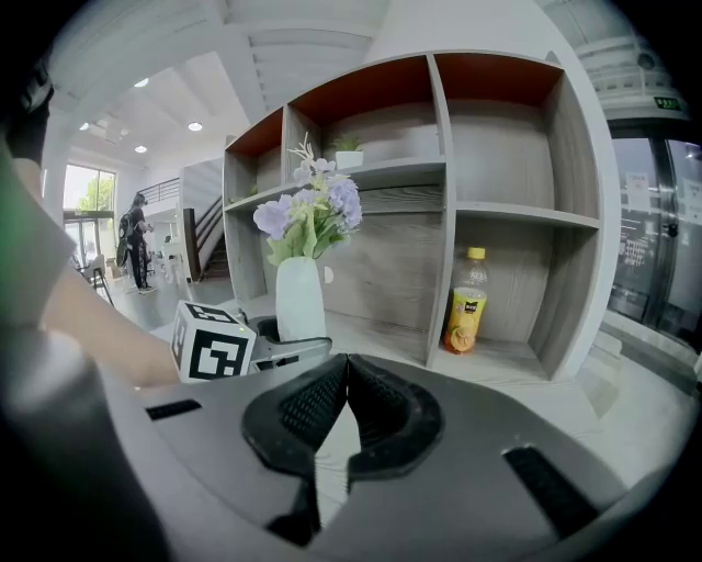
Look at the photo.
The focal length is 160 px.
The distance between the lens and the yellow bottle at x=466, y=307 is 267 millimetres.
The depth of the spot at pixel x=337, y=243 is 245 millimetres.
The scene depth at the spot at pixel x=290, y=289 is 214 millimetres.
Subtracting the depth of the spot at pixel x=225, y=368 from that of the vase at x=301, y=299 gives 89 millimetres.
In terms of distance to the camera, between the spot at pixel x=247, y=356 and the spot at pixel x=215, y=181 the larger belongs to the spot at pixel x=215, y=181.
Seen from the camera, the spot at pixel x=268, y=189 lies at a depth of 512 millimetres.
Taking depth into account, the yellow bottle at x=466, y=307 and the vase at x=301, y=299 are 284 millimetres apart.
The range from the camera to the spot at pixel x=323, y=243 is 223 millimetres.
